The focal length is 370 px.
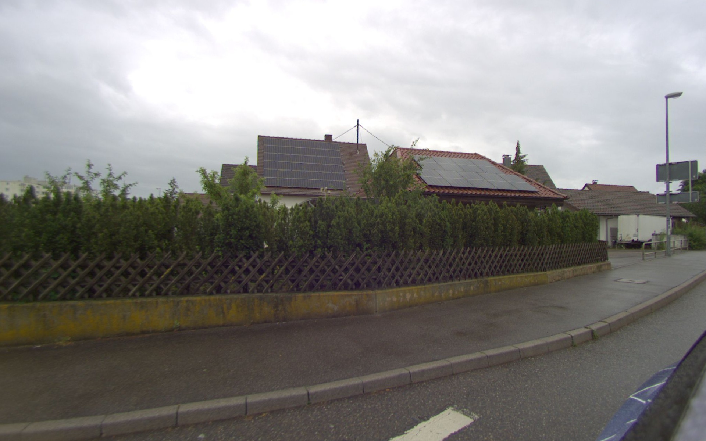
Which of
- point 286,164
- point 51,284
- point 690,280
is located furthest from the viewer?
point 286,164

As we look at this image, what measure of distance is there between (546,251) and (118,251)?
332 inches

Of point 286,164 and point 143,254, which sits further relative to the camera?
point 286,164

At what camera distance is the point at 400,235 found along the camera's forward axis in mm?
6533

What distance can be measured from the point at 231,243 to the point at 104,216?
158 cm

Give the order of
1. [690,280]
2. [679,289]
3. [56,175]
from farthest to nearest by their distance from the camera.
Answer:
1. [56,175]
2. [690,280]
3. [679,289]

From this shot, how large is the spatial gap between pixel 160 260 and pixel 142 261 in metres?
0.21

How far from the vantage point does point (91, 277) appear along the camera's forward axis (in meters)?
4.55

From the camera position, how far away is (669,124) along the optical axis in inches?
722

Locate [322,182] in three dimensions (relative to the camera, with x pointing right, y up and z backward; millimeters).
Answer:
(-2000, 2515, -28062)

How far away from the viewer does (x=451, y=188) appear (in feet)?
47.6

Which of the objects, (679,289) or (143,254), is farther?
(679,289)

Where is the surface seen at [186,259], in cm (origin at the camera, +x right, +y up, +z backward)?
(-228, -59, -516)

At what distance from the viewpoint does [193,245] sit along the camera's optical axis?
5.12 meters

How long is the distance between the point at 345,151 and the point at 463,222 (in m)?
24.6

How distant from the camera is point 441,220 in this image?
695 cm

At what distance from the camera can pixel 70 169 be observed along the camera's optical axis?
9731 millimetres

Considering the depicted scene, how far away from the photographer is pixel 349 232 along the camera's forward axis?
5.90m

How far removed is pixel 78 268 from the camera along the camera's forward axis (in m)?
4.75

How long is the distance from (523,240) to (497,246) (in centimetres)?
125

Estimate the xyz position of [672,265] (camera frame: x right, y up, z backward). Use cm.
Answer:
(1103, -161, -1242)

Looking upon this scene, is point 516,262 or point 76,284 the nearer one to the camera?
point 76,284

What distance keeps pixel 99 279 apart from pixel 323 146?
89.0 feet
